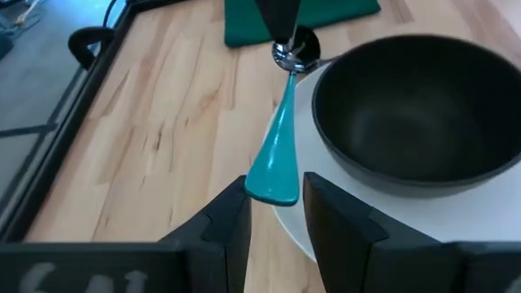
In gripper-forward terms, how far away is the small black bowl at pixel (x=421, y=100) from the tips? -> Close to 0.170 meters.
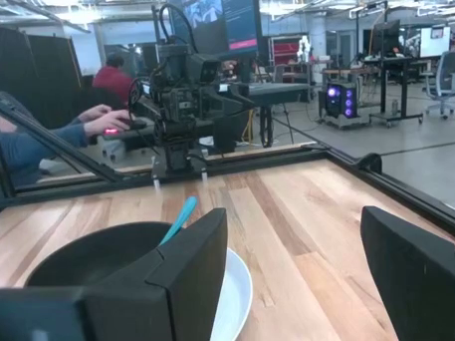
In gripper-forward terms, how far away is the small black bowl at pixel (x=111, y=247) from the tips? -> Close to 0.210 meters.
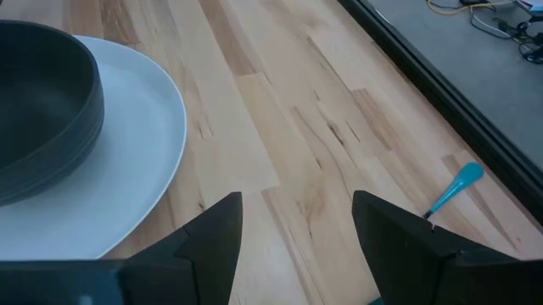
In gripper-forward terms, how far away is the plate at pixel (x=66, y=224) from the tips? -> Close to 0.080 meters.
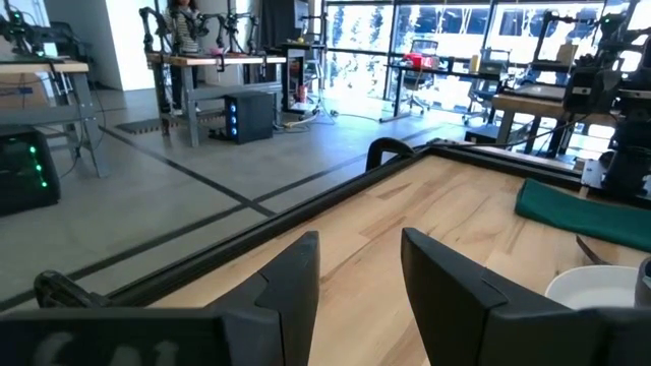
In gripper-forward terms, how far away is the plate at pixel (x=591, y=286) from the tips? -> Close to 0.200 meters.
